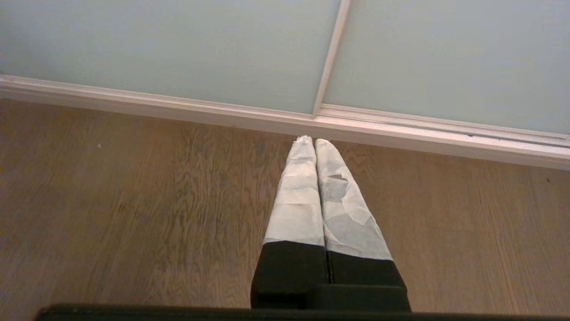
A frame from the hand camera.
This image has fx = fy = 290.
which is nearer, the spot at pixel (257, 21) or the spot at pixel (14, 212)
Answer: spot at pixel (257, 21)
How distant is the wooden floor at (133, 200) from the spot at pixel (255, 104)? In cm, please. A rough figure will do. Just the number.
Answer: 37
I want to know how far the wooden floor at (133, 200) is from the camera. In cm, please. A rough figure will do. Just the number.
Answer: 68
Is the spot at pixel (72, 218) less than 90 centimeters out from the lens? (yes/no)
Answer: Yes
In three-dimensional space, how far apart are the spot at pixel (464, 53) and the spot at pixel (14, 212)? In cm, please. A rough figure will do. Just the number.
Answer: 100
In this picture, how far from the camera is the spot at pixel (476, 170)? In cm, please. A rough figure will do. Just the number.
Answer: 80
What's the 3D distance the spot at pixel (476, 170) to the spot at pixel (72, 218)? In cm, please. A rough figure will do. Just the number.
Answer: 104
Which one is more distant from the lens: the spot at pixel (464, 53) or the spot at pixel (255, 104)?
Answer: spot at pixel (255, 104)
